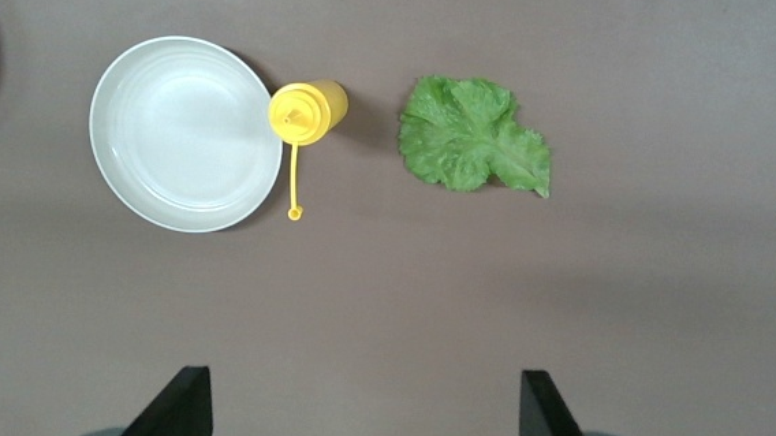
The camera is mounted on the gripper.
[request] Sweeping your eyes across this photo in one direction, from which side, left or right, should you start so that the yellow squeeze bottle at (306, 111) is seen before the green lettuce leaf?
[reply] left
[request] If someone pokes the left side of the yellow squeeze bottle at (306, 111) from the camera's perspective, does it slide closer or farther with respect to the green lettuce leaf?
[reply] closer
